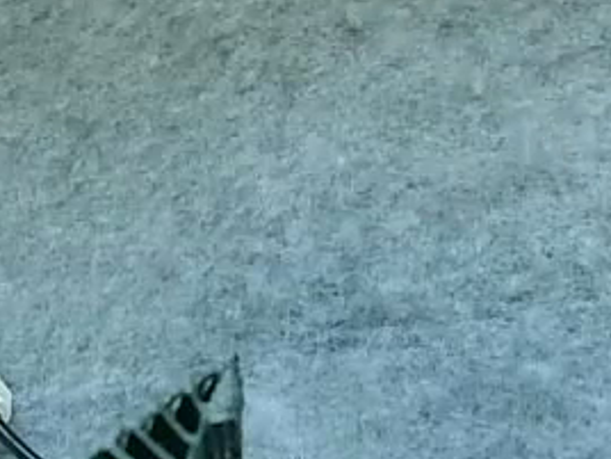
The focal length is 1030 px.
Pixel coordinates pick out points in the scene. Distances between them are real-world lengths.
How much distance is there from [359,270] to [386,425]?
4.0 cm

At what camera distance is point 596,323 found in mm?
216

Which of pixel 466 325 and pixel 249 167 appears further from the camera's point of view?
pixel 249 167

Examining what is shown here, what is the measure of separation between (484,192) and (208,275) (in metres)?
0.069

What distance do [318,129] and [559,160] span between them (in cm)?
6.3

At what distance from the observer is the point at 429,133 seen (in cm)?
25.9

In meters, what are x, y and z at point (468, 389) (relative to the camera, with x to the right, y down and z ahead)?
(0.034, 0.033, 0.215)

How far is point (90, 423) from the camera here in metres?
0.235

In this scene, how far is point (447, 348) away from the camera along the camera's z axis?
222 millimetres

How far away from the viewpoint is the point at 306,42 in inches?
11.48

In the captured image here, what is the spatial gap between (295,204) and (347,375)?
52 mm

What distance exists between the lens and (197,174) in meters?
0.272

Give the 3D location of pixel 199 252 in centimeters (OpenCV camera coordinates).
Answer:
(-2.6, 0.6, 25.6)

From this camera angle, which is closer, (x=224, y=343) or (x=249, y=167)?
(x=224, y=343)

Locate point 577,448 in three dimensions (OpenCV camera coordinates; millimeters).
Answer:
(53, 43, 202)

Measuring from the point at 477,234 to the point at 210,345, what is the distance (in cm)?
6.7

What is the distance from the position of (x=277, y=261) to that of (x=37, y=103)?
0.344ft

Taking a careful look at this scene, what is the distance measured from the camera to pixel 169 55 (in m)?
0.304

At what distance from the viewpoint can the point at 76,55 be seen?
1.036 feet

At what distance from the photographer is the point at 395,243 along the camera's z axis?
0.242 metres
